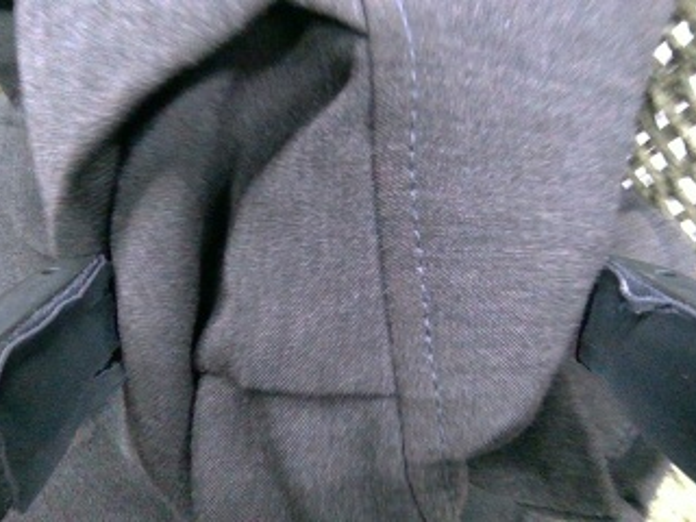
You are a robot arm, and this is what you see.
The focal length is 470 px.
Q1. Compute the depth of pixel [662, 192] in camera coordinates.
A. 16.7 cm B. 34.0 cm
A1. A

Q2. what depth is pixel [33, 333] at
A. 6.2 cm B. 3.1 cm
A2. A

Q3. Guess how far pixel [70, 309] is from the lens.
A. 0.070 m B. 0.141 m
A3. A

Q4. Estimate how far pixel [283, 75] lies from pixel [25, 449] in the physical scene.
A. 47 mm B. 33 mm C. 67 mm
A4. C

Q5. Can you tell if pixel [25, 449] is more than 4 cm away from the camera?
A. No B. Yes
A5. B

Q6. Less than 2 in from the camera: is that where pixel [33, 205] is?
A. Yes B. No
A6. B

